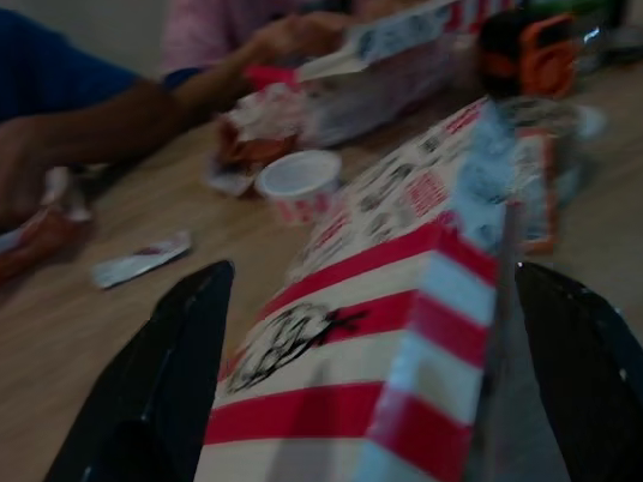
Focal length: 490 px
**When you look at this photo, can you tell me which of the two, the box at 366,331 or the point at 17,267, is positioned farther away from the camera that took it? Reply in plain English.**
The point at 17,267 sits farther back.

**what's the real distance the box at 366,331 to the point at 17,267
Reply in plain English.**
Around 41.7 cm.

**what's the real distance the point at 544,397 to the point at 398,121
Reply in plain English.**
approx 47.7 cm

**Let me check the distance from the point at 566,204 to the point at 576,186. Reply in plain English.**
Somewhere around 2.6 cm.

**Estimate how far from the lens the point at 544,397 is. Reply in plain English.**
Approximately 9.4 cm.

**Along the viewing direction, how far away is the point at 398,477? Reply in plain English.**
11.1 cm.

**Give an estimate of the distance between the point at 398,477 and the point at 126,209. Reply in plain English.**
They're about 46.8 cm apart.

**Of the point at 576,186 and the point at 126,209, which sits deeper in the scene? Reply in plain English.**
I'd go with the point at 126,209.

